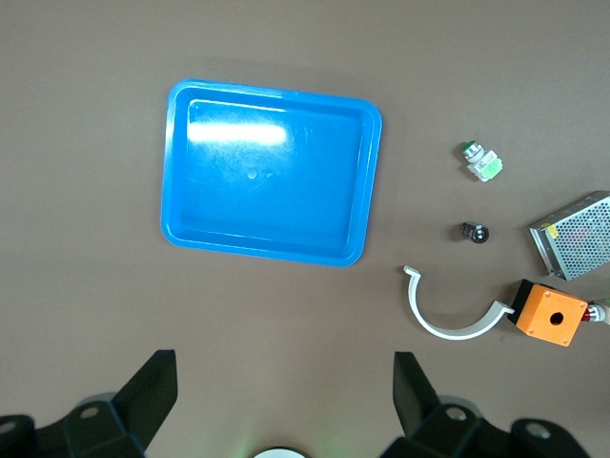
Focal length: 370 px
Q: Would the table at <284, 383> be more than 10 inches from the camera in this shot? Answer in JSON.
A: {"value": true}
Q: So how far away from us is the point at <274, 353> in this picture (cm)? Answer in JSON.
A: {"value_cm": 66.3}
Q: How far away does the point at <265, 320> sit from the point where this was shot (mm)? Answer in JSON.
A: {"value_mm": 652}
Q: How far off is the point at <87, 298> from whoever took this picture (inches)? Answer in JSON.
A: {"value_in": 25.7}
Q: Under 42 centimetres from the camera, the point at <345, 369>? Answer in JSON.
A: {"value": false}
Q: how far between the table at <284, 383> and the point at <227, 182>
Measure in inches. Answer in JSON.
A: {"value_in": 14.7}
